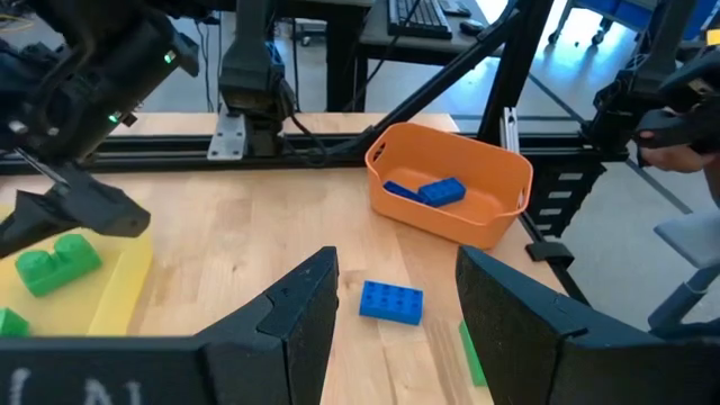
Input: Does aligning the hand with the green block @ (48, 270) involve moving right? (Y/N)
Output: N.
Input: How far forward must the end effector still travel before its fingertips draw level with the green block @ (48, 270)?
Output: 22.0 cm ahead.
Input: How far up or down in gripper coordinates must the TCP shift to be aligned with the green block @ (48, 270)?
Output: The gripper should go 12.8 cm down.
